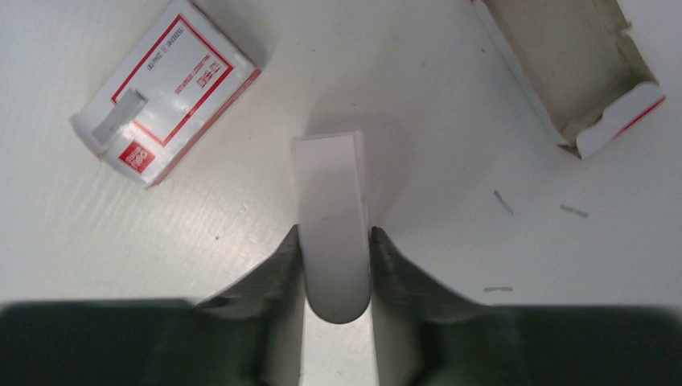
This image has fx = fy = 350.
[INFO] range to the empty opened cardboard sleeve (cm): 13.1
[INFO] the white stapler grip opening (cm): 2.3
